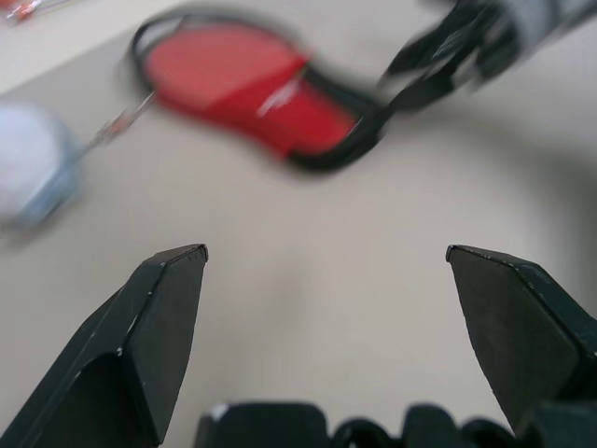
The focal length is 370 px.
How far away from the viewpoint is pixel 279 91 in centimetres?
34.9

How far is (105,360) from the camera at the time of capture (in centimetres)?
5.7

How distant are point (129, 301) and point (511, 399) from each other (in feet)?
0.254

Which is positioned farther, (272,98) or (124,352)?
(272,98)

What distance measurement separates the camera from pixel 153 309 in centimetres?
6.6

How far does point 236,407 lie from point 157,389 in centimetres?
2.0

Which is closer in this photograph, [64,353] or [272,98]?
[64,353]

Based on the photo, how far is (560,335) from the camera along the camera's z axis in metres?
0.061

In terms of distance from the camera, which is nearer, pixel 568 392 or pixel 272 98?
pixel 568 392

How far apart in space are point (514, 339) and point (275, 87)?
325 millimetres

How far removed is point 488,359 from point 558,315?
25 mm

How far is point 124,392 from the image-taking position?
2.39 inches

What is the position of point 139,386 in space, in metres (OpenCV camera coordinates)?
(-0.027, 0.027, 0.061)

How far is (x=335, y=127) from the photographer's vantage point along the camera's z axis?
32.0cm

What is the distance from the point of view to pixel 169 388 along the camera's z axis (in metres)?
0.071

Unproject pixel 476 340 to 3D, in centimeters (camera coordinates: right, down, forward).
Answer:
(4.3, 2.8, 8.9)

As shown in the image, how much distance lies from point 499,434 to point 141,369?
0.058 meters

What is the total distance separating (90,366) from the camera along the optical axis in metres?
0.056

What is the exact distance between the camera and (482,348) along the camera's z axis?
3.37 inches

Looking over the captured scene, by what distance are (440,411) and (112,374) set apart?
5.2cm

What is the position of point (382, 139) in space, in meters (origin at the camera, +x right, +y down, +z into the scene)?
(0.074, -0.075, 0.321)
